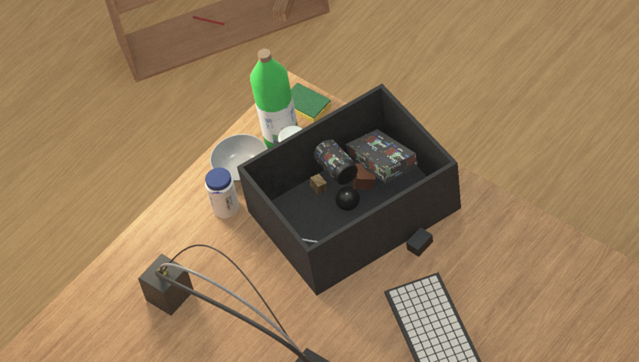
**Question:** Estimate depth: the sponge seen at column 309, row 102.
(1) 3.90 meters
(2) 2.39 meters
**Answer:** (1) 3.90 meters

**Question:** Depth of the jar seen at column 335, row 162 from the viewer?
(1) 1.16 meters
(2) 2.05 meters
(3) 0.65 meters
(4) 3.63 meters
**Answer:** (4) 3.63 meters

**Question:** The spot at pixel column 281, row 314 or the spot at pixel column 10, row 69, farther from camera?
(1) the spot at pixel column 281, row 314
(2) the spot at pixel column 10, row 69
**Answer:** (2) the spot at pixel column 10, row 69

